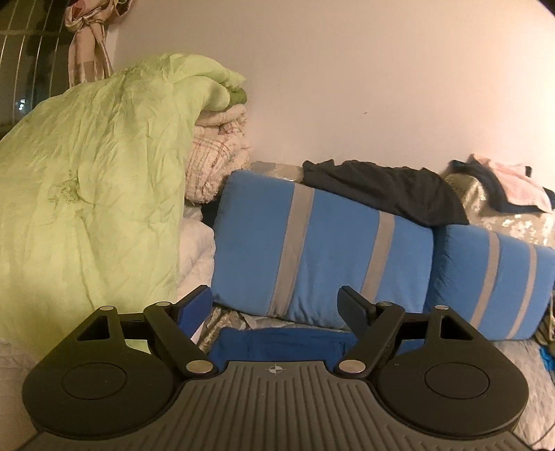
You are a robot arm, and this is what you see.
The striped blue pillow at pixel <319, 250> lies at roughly 532 mm from the camera.
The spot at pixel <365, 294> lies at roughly 547 mm from the camera.
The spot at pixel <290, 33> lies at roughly 665 mm from the camera.
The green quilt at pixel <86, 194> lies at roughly 217 mm from the camera.
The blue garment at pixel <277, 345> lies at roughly 467 mm from the camera.
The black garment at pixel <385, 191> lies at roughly 572 mm from the camera.
